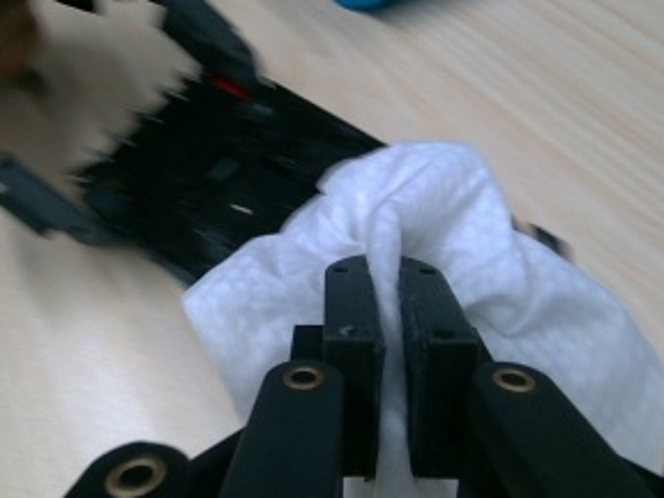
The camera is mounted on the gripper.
* **distant one of pixel (109, 160), the crumpled white wet wipe at (499, 289):** Pixel (109, 160)
* **pixel (365, 273) or pixel (12, 114) nearer camera:** Pixel (365, 273)
* **camera range to pixel (151, 35):** 0.239 m
* **pixel (397, 33) vs pixel (3, 305) nearer:** Pixel (3, 305)
* **camera-to-pixel (559, 471) distance:** 0.050 m
* **pixel (397, 33) to pixel (3, 305) straight line:** 0.190 m
